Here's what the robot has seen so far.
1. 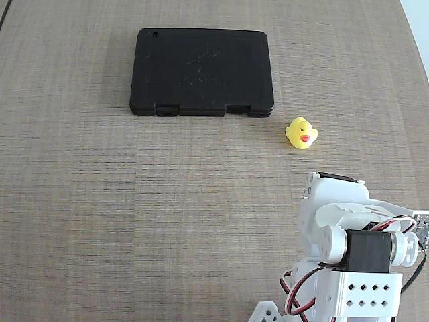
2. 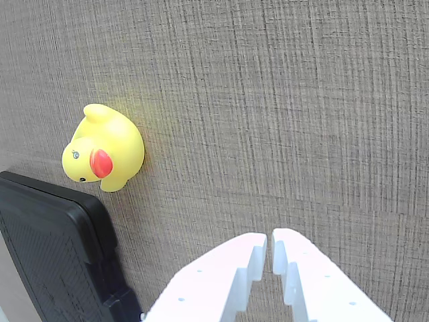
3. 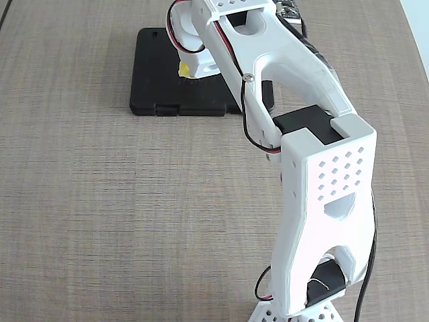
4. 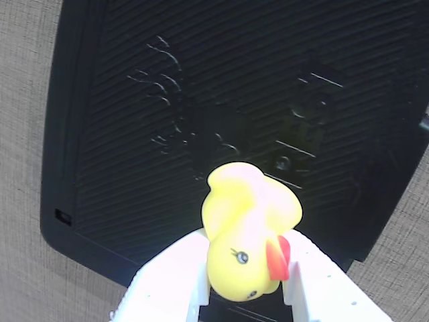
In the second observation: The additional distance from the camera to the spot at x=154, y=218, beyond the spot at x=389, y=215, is 4.7 cm.
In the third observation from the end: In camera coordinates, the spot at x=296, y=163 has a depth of 10.7 cm.
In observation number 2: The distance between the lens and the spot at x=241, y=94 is 10.7 cm.
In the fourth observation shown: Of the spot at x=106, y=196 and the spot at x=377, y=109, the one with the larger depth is the spot at x=106, y=196.
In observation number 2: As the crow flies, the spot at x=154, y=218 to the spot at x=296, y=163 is 7.0 cm.
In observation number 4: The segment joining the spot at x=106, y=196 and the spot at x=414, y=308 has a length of 13.5 cm.
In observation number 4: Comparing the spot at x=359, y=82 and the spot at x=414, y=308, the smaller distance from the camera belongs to the spot at x=359, y=82.
